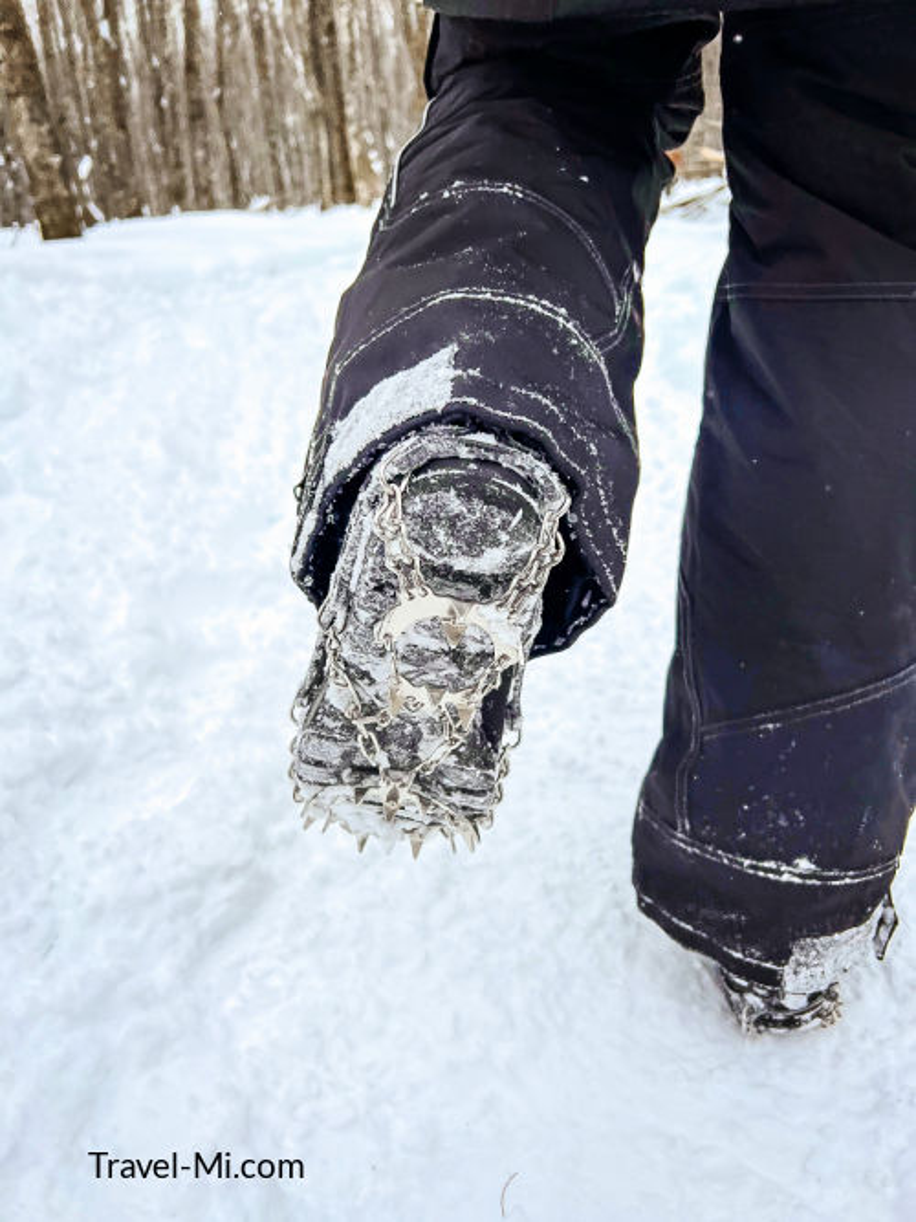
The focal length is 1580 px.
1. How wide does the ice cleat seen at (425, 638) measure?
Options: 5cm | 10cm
10cm
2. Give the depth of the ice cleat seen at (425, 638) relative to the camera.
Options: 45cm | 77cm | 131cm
77cm
